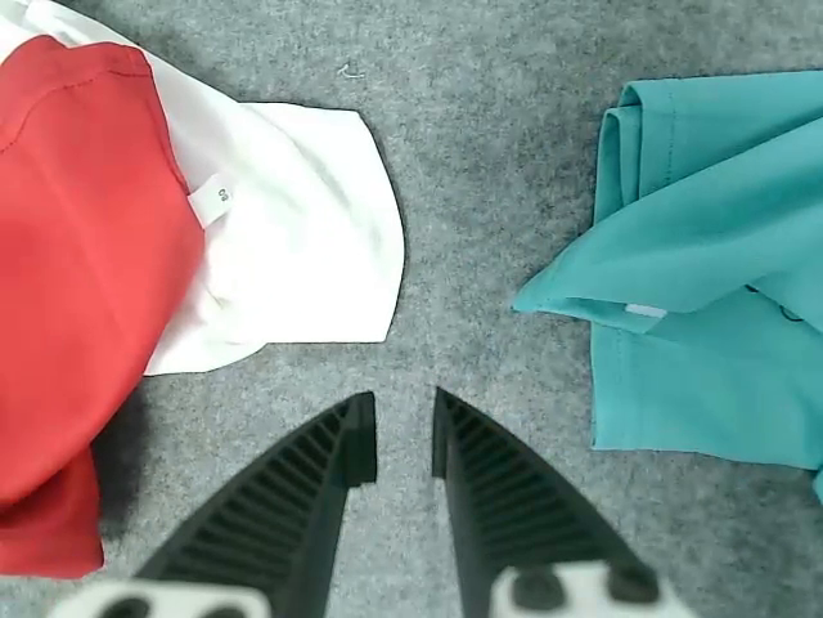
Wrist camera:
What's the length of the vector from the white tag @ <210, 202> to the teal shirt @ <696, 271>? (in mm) Roughly 178 mm.
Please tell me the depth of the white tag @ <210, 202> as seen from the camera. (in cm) It's about 21 cm away.
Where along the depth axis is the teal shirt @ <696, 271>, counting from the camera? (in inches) About 8 in from the camera.
